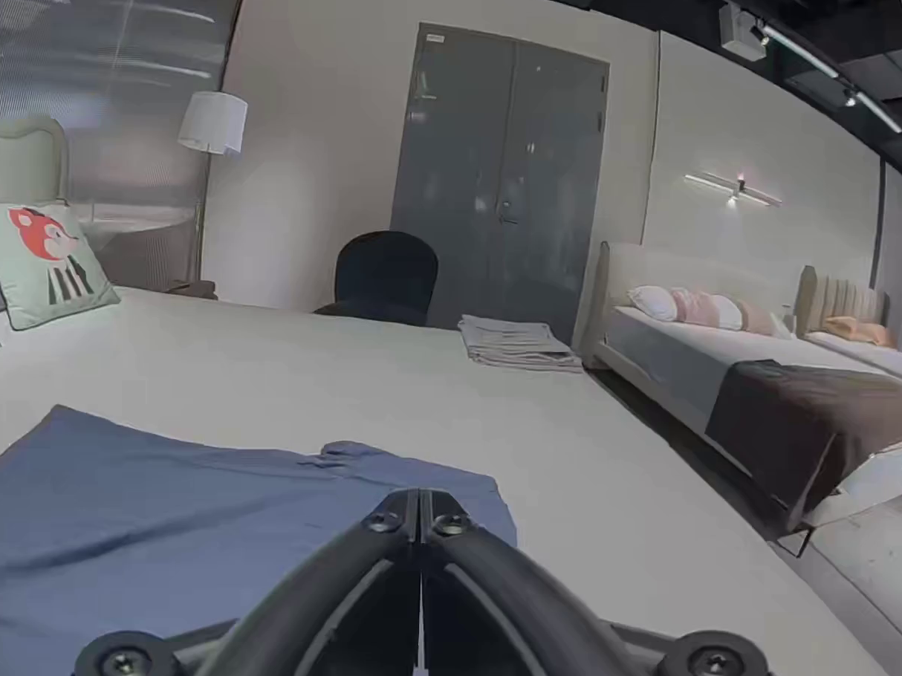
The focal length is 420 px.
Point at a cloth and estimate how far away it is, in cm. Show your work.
Pixel: (492, 342)
Endpoints: (463, 338), (572, 350)
Span in the image = sqrt((572 - 463)**2 + (350 - 338)**2) = 110 px
True span ~ 30.1 cm
Depth = focal length * true span / span in the image = 420 * 30.1 / 110 = 114.9 cm
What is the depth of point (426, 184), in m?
2.773
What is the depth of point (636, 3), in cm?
254.9
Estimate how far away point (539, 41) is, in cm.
260.4
